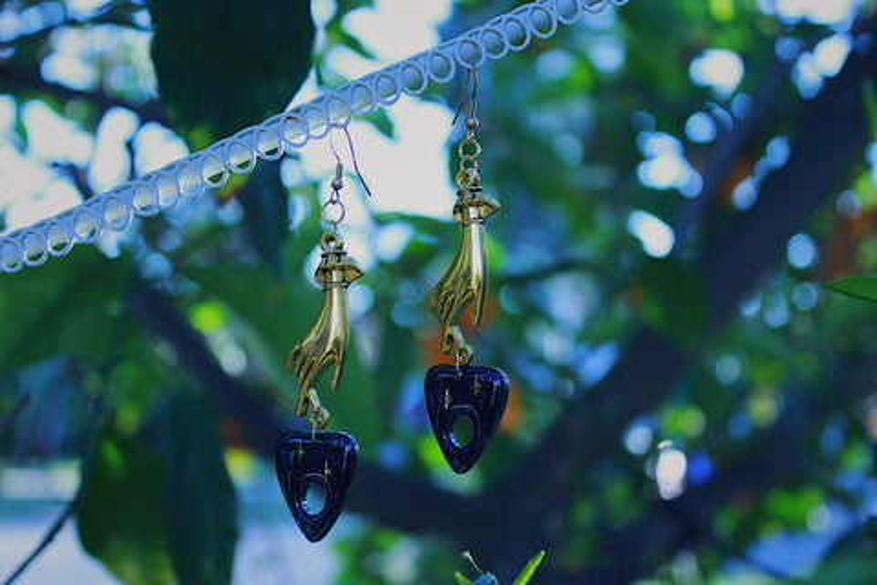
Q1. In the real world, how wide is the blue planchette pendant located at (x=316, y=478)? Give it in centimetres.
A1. 1.4 cm

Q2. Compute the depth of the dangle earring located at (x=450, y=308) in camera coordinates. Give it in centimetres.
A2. 24.5 cm

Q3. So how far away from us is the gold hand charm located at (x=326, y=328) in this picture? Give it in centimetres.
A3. 24.0 cm

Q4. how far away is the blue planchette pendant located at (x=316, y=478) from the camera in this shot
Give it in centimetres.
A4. 24.3 cm

